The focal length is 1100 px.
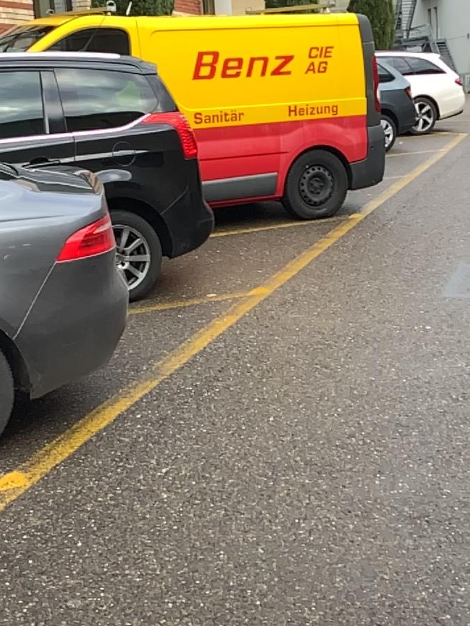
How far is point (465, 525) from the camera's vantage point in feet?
11.8

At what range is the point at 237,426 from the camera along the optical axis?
15.1 ft

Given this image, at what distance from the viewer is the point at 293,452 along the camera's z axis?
4321 mm

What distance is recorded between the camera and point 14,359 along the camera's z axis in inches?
175

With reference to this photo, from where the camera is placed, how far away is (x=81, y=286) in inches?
178

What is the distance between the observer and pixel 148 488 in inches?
158

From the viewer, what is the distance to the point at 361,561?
3.39 metres
